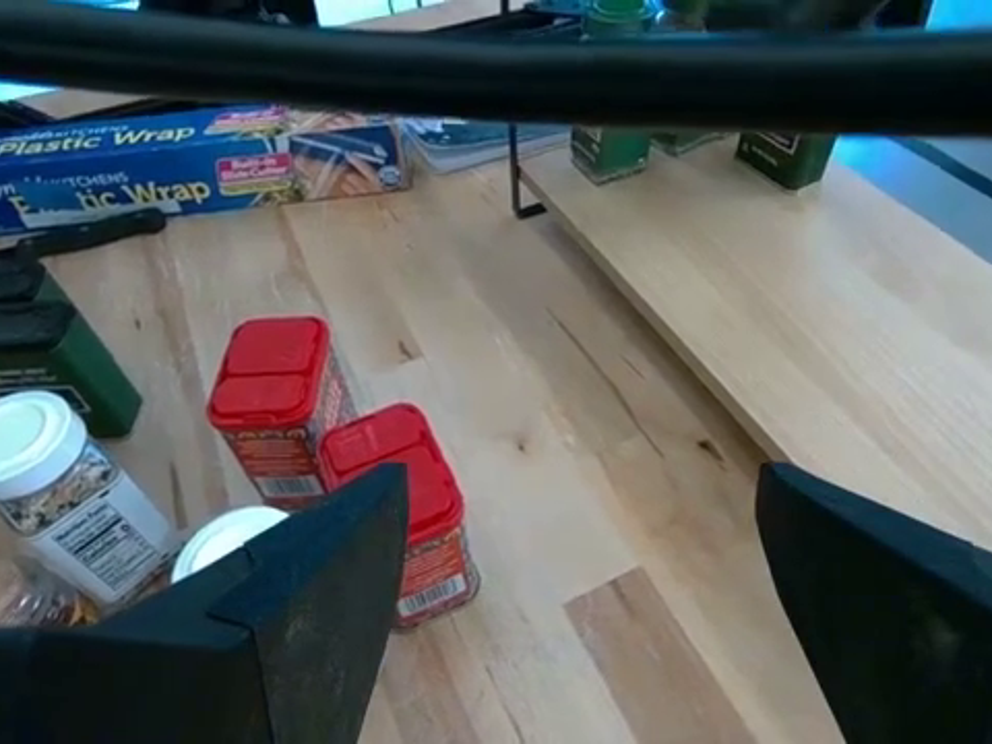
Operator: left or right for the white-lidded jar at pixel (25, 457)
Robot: left
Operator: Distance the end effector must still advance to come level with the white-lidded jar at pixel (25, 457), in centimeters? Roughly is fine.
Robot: 13
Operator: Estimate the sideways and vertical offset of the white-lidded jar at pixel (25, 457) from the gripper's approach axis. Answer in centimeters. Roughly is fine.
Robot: left: 20, then down: 6
